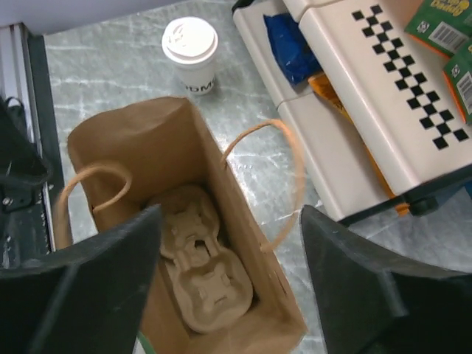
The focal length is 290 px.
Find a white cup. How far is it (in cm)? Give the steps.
Position in the image: (189, 38)
Edges: (185, 87), (192, 17)
Span in pixels = sqrt((192 - 185)**2 + (87 - 17)**2) = 70 px
Real span ~ 11.6 cm
Distance = focal length * real span / span in pixels = 290 * 11.6 / 70 = 48.1 cm
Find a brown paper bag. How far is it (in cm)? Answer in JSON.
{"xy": [159, 138], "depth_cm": 30.6}
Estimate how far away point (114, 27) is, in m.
0.604
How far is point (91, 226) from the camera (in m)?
0.485
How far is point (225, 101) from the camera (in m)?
0.555
